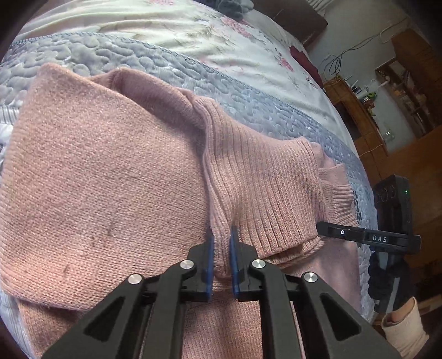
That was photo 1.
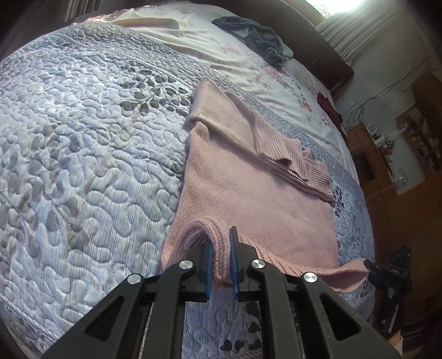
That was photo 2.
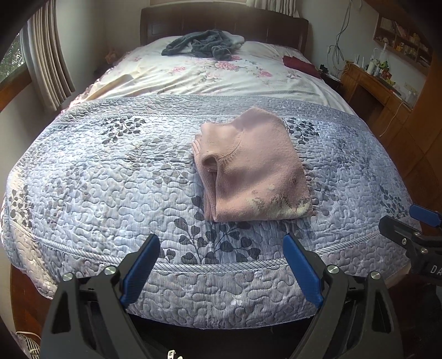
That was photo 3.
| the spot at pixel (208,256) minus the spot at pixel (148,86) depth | -0.369 m |
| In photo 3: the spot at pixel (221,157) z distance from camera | 0.333 m |
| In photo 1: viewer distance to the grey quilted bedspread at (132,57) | 0.138 m |
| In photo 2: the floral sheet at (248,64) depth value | 0.629 m |
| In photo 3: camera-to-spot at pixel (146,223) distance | 0.308 m |
